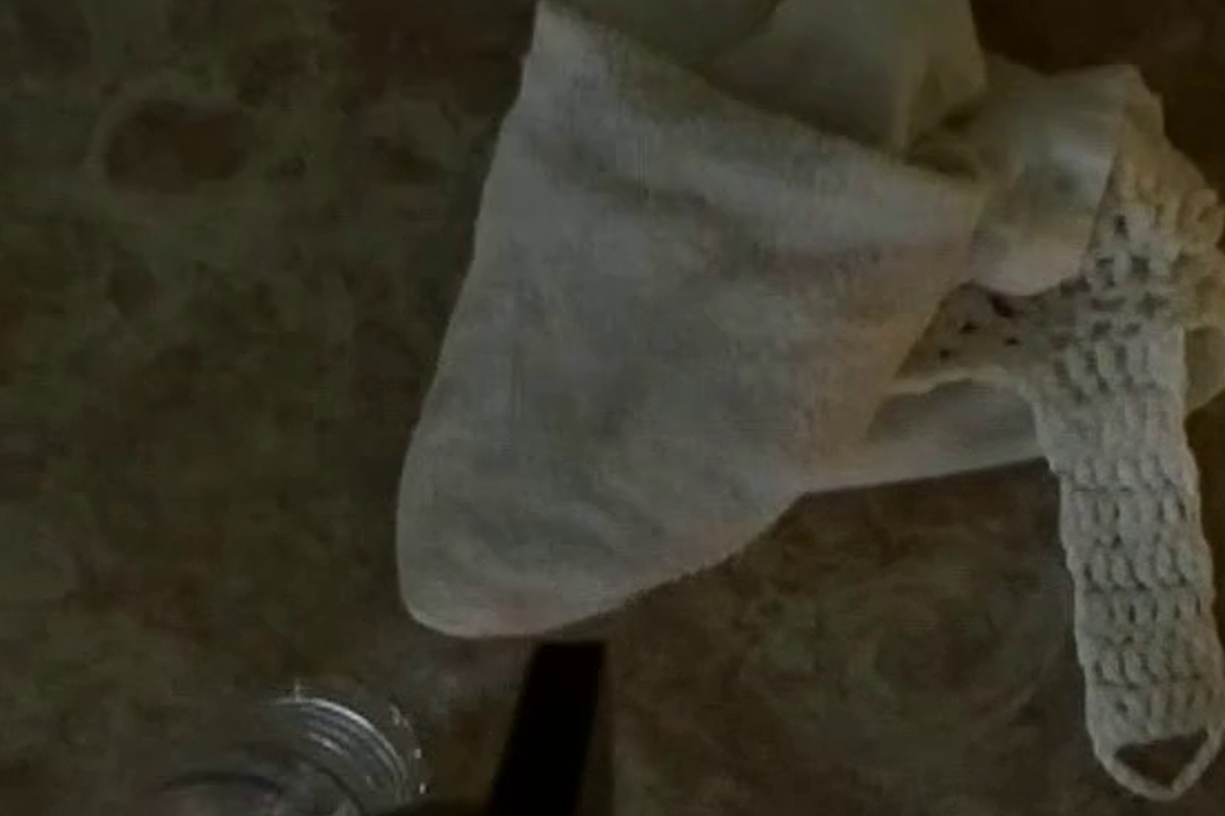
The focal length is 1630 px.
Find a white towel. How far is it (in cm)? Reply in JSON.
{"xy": [843, 270], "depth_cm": 41.3}
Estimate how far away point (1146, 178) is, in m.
0.460
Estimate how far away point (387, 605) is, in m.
0.490
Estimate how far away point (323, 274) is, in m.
0.485
